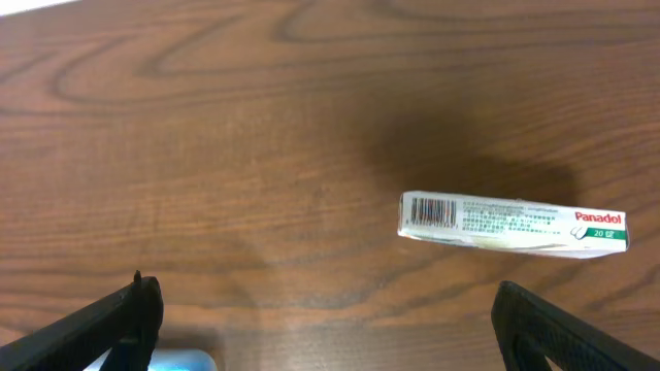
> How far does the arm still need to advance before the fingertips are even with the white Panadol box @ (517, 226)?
9.1 cm in the pointing direction.
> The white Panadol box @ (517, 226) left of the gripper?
no
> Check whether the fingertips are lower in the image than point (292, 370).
No.
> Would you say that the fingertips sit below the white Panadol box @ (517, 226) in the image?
Yes.
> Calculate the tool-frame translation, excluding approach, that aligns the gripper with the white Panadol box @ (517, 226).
Go 10.8 cm right and 2.9 cm down.
